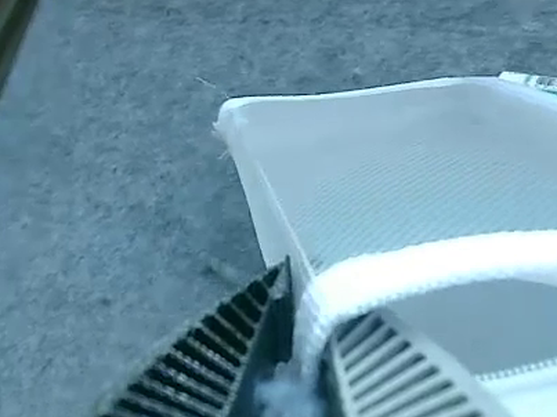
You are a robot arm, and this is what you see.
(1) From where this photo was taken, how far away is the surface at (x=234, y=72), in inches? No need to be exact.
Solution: 15 in
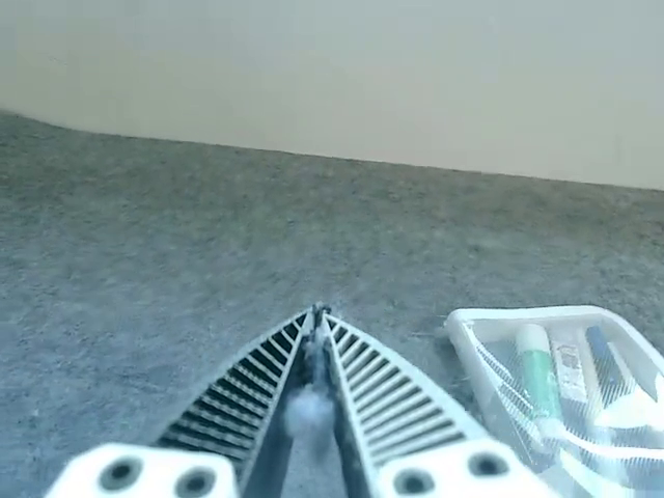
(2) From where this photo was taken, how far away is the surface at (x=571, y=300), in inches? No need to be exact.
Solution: 16 in
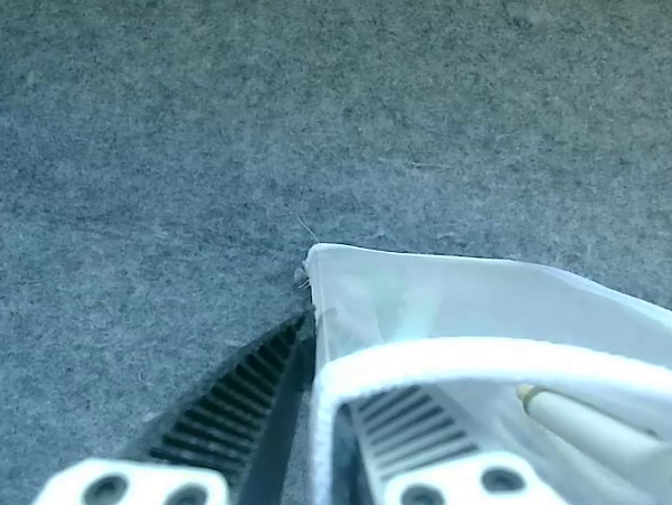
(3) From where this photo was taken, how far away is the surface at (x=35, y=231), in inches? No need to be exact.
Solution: 9 in
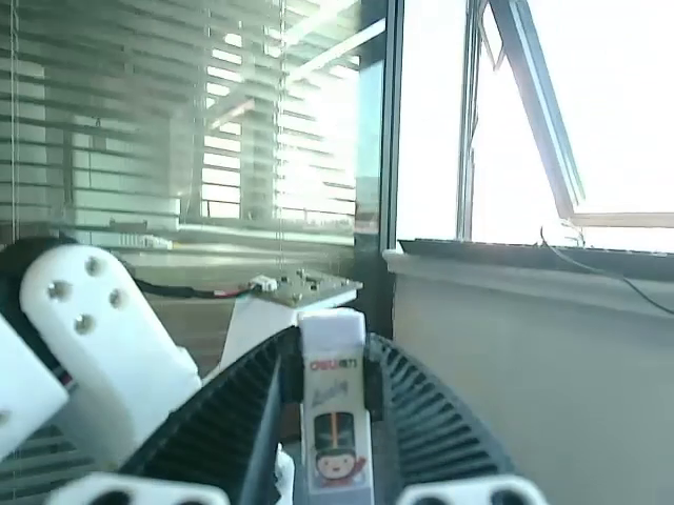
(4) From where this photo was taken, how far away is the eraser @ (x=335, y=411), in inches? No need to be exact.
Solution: 5 in
